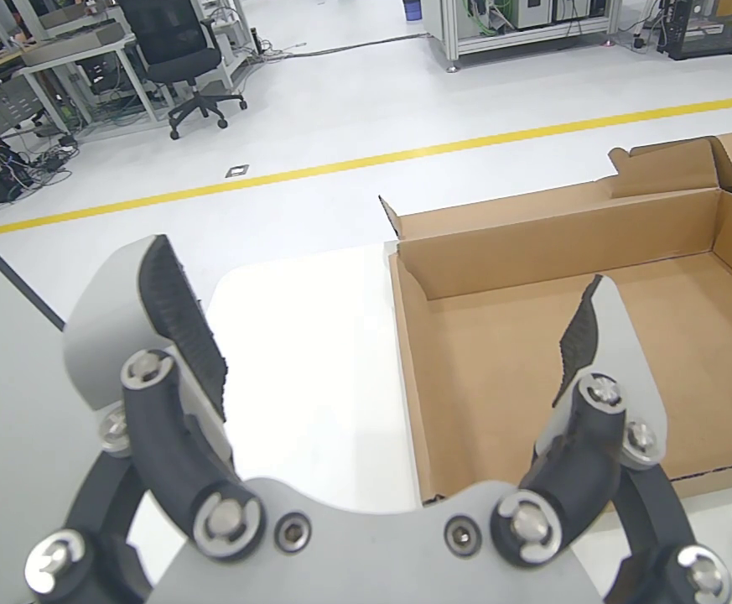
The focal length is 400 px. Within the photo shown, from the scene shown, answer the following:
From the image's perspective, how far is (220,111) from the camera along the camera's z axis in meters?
3.032

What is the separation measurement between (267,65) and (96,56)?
145.6cm

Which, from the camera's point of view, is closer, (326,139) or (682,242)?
(682,242)

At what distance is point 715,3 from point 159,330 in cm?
348.3

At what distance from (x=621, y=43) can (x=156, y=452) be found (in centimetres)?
362.5

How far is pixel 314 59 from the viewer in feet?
11.469

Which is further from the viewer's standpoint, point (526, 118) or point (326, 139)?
point (326, 139)

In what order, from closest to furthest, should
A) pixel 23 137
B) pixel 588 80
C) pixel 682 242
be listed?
pixel 682 242 < pixel 588 80 < pixel 23 137

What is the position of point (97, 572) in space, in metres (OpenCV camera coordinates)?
(-0.044, 0.044, 0.068)

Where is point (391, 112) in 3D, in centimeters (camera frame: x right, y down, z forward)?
(16.4, -118.7, 240.3)

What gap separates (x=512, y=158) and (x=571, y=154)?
26.6 centimetres

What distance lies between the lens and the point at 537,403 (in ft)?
1.017

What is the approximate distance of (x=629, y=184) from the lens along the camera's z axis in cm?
49.2

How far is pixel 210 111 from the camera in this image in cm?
306.0

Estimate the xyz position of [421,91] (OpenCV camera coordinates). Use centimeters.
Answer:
(37.4, -142.1, 255.0)

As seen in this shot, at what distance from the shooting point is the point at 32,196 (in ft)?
8.412

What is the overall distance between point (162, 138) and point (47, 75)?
4.455 ft

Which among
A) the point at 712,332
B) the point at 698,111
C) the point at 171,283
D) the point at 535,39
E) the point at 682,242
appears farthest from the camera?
the point at 535,39

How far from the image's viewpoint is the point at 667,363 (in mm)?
307

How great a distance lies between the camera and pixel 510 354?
343mm

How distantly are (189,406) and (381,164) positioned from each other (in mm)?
2045

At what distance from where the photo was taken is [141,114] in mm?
3271

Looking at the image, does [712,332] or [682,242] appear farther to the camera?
[682,242]
